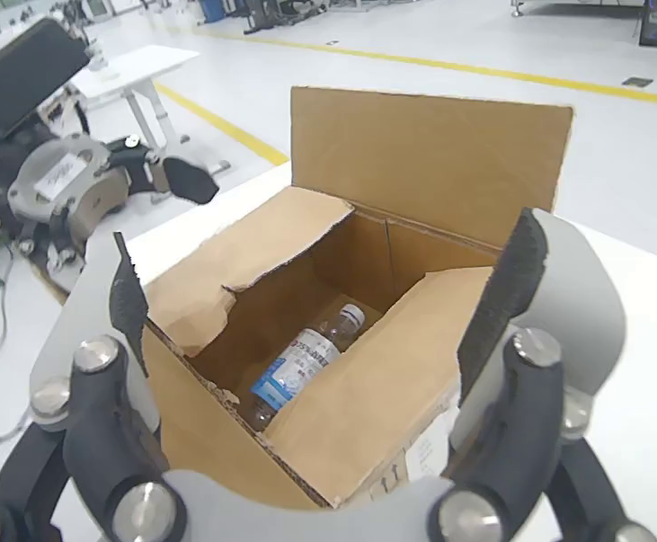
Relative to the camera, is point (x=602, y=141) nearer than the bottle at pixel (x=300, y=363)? No.
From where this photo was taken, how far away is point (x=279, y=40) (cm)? Roughly 439.1 cm.
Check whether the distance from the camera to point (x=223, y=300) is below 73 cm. Yes.
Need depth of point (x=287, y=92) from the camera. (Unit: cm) Roughly 314.3 cm.
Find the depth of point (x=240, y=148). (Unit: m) Roughly 2.554 m.
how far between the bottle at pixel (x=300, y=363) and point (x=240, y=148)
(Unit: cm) Roughly 232.5 cm.
